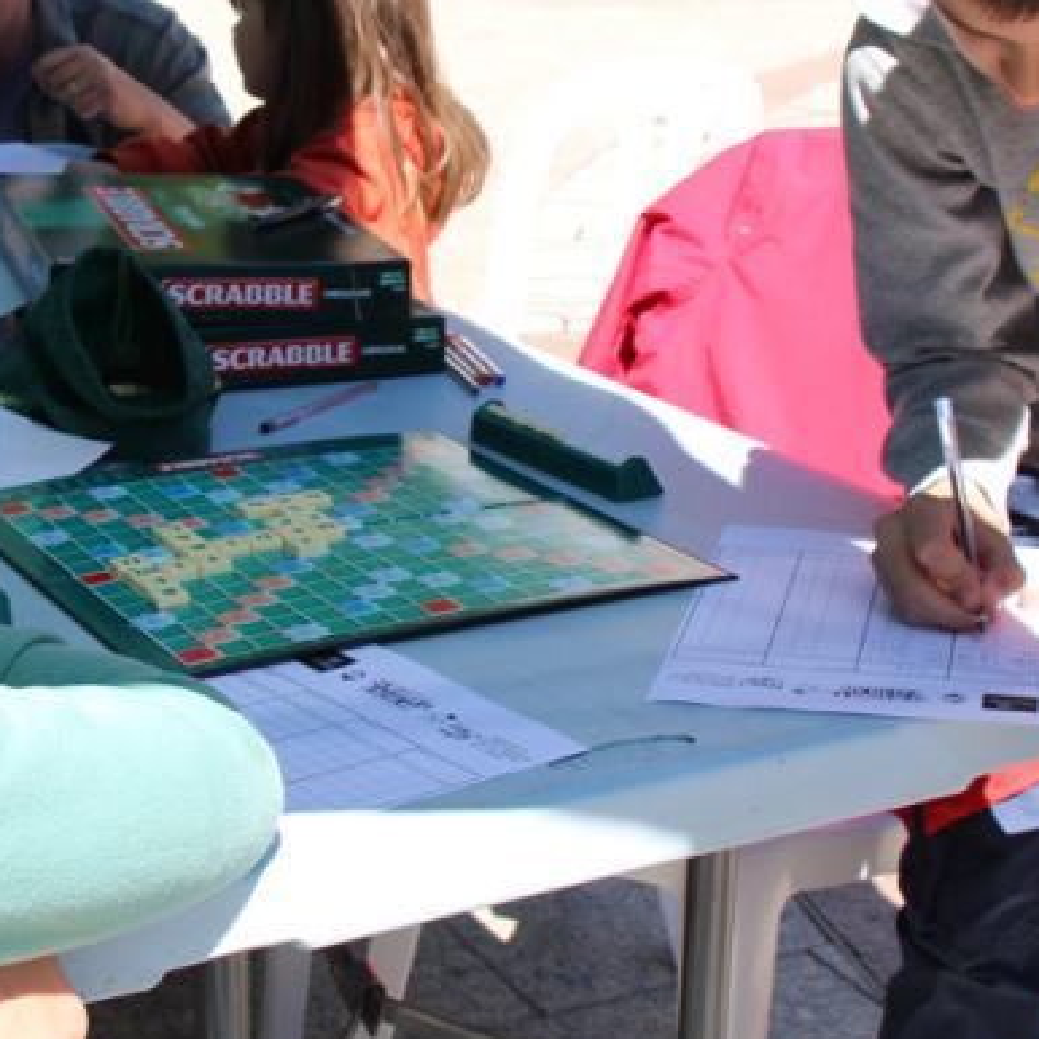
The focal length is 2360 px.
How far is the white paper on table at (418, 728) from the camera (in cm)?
148.0
